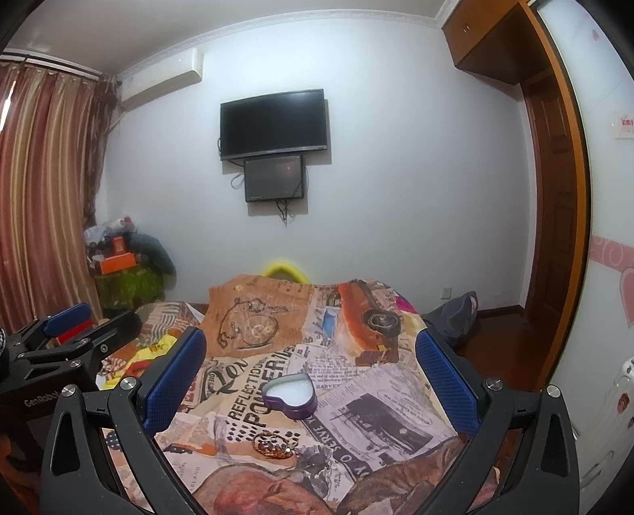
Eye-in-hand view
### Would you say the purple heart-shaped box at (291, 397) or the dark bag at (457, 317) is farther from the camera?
dark bag

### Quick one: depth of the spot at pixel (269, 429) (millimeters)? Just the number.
332

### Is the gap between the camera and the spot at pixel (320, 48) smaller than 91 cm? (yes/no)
No.

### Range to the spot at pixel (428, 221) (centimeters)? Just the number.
156.3

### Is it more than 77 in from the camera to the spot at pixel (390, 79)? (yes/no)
No.

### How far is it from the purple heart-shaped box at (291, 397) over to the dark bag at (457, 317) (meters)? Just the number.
1.373

